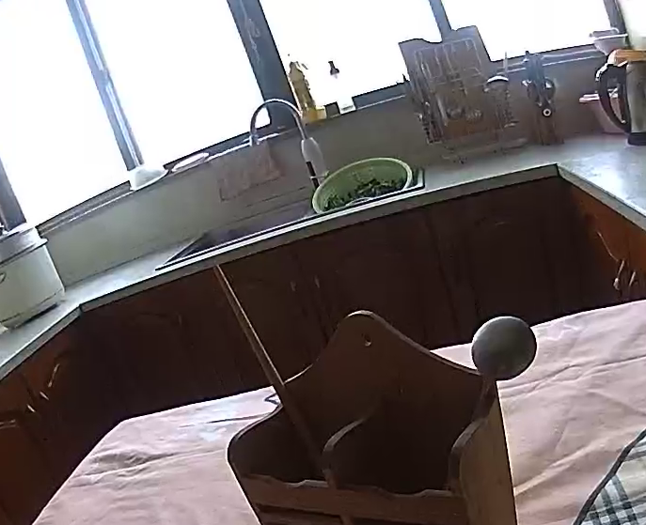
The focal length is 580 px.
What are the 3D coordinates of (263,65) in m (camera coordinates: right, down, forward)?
(-0.199, -0.697, 1.932)

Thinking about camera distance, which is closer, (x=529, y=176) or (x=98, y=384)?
(x=529, y=176)

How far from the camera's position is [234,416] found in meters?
0.61

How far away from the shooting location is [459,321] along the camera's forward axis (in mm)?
1420

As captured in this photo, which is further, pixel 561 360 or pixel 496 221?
pixel 496 221

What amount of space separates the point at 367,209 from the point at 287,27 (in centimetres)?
91.2

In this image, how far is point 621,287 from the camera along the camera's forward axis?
37.93 inches

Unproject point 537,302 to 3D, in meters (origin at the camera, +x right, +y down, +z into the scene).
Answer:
(0.530, 0.084, 1.367)

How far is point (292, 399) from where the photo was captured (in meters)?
0.34

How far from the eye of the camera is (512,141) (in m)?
1.64

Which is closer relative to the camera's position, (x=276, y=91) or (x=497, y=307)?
(x=497, y=307)

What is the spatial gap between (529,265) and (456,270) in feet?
0.59

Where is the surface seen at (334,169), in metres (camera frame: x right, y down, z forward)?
(0.037, -0.307, 1.884)

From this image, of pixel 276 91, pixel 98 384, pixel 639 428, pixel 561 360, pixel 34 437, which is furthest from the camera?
pixel 276 91

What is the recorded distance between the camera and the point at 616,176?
97.9 cm

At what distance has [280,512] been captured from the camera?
0.30 m

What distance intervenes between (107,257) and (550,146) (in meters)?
1.58

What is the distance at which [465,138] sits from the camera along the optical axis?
1.64m

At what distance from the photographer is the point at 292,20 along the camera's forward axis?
6.235 feet

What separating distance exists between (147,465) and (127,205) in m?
1.63

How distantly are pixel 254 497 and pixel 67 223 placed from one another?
2056 mm

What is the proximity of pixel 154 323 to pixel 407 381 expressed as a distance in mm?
1378

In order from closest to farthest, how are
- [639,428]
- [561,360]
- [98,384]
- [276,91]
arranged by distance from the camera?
1. [639,428]
2. [561,360]
3. [98,384]
4. [276,91]
